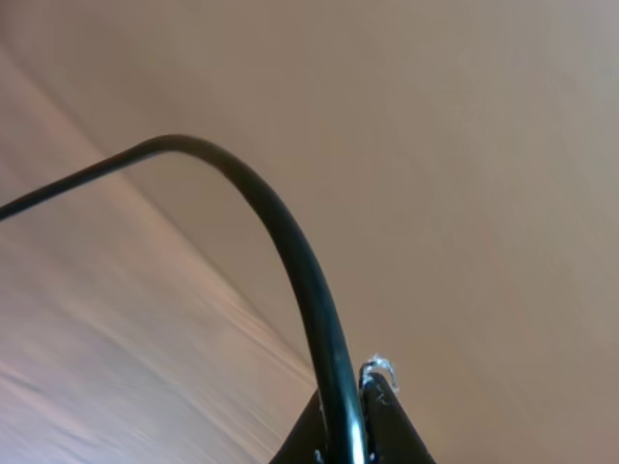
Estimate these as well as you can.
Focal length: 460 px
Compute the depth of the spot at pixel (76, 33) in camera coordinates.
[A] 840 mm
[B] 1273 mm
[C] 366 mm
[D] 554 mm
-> [D] 554 mm
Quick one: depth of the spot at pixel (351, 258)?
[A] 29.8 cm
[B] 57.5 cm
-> [B] 57.5 cm
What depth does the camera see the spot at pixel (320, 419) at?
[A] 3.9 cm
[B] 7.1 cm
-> [B] 7.1 cm
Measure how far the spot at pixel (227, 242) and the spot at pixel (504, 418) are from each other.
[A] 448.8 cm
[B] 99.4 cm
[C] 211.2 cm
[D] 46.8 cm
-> [D] 46.8 cm
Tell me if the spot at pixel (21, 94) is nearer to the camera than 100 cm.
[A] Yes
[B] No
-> [A] Yes
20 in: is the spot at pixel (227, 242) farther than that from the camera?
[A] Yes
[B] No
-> [A] Yes
